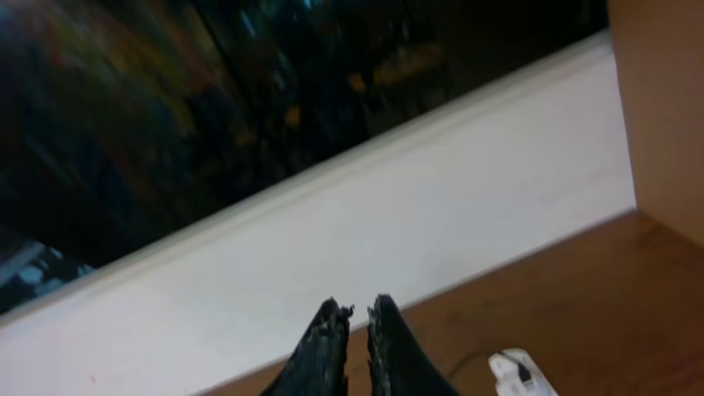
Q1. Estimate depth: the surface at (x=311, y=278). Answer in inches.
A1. ~29.8 inches

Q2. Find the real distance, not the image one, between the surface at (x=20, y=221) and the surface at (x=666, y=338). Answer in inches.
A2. ~45.8 inches

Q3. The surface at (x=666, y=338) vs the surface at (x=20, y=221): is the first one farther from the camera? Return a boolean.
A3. False

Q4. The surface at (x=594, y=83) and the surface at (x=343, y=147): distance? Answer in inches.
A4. ~18.8 inches

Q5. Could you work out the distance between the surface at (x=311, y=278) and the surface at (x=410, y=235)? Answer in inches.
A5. ~9.0 inches

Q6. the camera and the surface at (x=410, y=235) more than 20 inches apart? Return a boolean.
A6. True

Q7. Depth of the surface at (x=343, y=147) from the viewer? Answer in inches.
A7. ~28.1 inches

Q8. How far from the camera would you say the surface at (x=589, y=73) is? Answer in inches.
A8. ~25.1 inches

